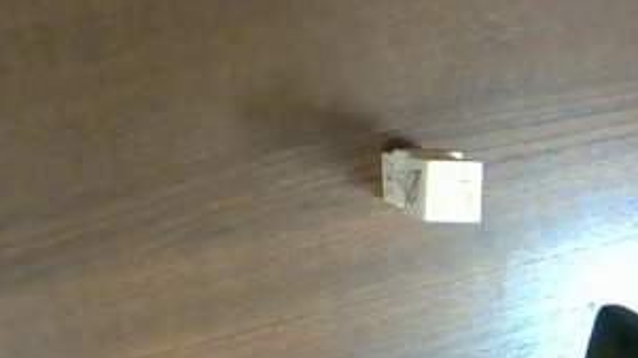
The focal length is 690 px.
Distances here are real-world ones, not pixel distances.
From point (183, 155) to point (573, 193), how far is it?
0.258 m

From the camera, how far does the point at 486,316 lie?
46.9 cm

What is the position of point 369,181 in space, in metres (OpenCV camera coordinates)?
(0.031, 0.000, 0.440)

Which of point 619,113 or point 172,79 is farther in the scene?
point 619,113

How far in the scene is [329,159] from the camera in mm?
431

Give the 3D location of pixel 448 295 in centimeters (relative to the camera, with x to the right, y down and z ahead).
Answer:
(8.1, 7.3, 46.0)

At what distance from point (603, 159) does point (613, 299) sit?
94 millimetres

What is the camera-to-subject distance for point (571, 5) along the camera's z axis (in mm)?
463

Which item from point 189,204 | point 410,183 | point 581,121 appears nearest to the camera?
point 410,183

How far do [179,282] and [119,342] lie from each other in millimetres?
49

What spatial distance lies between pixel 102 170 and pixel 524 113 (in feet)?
0.890

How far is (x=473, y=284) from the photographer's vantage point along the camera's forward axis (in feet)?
1.522

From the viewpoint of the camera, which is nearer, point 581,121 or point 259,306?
point 259,306

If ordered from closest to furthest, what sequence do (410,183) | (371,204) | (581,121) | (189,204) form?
(410,183) → (189,204) → (371,204) → (581,121)

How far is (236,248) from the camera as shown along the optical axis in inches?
16.63

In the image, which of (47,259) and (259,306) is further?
(259,306)

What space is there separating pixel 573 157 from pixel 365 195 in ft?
0.475

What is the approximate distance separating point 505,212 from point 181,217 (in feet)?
0.688

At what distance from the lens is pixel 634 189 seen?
48.7cm

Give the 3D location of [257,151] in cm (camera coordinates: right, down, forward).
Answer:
(-3.8, -1.7, 42.0)

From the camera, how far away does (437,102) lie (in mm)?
446

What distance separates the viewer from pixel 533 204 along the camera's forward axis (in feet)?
1.539

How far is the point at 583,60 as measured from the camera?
469 mm
